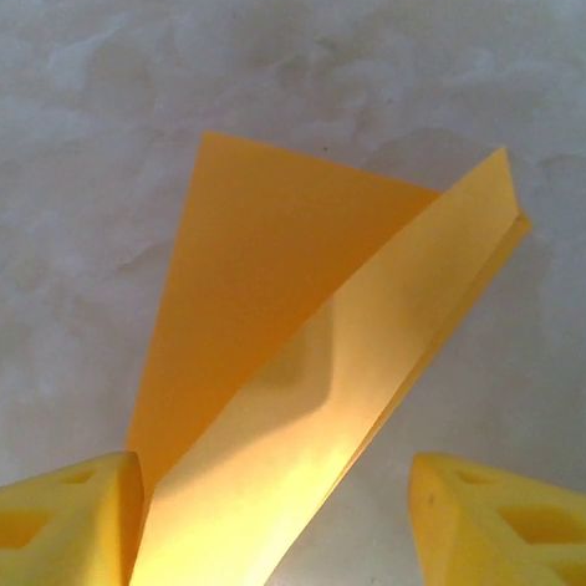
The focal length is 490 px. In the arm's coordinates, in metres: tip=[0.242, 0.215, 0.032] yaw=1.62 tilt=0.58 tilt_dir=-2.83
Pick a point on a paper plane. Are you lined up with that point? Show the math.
Paper plane: pixel (286, 362)
Spot straight below the gripper: (283, 467)
Gap right in the image: about 0.001 m
Gap up in the image: about 0.021 m
Image right, in the arm's axes = (cos(yaw), sin(yaw)) = (cos(1.62), sin(1.62)) = (-0.049, 0.999)
Image up, in the arm's axes = (-sin(yaw), cos(yaw)) = (-0.999, -0.049)
Move = gap right * image right + gap up * image up = 0.001 * (-0.049, 0.999) + 0.021 * (-0.999, -0.049) = (-0.021, 0.000) m
New position = tip + move = (0.242, 0.215) + (-0.021, 0.000) = (0.221, 0.215) m
Length of the move = sqrt((-0.021)^2 + 0.000^2) = 0.021 m
Lined up (within 0.02 m)? 0.021 >= 0.02, so no
